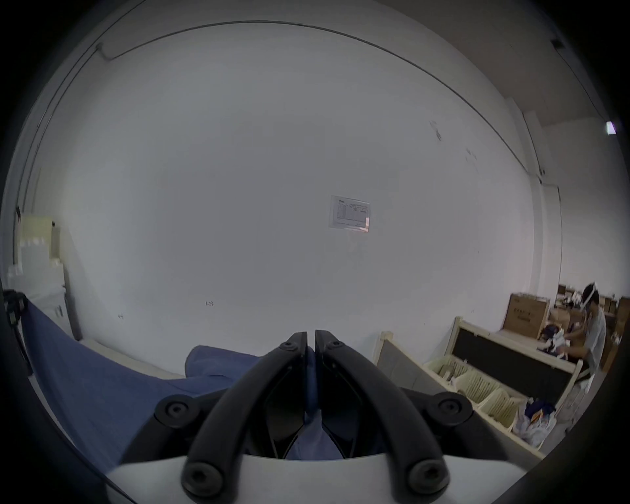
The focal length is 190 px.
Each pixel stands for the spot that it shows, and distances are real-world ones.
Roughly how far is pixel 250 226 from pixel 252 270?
0.689 ft

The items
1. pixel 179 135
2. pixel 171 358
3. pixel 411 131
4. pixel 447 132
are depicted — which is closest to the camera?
pixel 179 135

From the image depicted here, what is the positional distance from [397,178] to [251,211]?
2.834 feet

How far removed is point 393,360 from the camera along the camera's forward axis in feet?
2.58

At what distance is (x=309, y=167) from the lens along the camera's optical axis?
0.89 meters

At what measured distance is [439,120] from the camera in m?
1.08

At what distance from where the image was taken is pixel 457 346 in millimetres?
1124

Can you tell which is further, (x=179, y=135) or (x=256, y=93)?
(x=256, y=93)

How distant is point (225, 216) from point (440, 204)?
1358mm

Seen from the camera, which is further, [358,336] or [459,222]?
[459,222]

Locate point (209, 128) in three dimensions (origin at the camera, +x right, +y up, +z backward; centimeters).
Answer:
(-56.5, 65.9, -74.5)

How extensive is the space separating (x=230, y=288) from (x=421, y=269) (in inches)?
44.77

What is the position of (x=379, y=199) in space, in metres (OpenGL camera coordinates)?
(0.364, 0.299, -0.989)

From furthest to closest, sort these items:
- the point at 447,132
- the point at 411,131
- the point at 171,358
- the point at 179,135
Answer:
the point at 447,132 > the point at 411,131 > the point at 171,358 > the point at 179,135

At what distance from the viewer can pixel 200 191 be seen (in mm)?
774

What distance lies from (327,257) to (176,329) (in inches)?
36.22

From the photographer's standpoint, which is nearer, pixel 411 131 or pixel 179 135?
pixel 179 135

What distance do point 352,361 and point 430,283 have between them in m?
1.32

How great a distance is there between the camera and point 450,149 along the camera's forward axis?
3.671 ft

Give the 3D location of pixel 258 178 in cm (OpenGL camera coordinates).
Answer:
(-27.5, 36.1, -83.6)

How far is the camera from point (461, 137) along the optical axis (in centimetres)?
115.8

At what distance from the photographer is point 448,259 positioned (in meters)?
1.15

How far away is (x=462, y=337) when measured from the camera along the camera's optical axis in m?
1.11
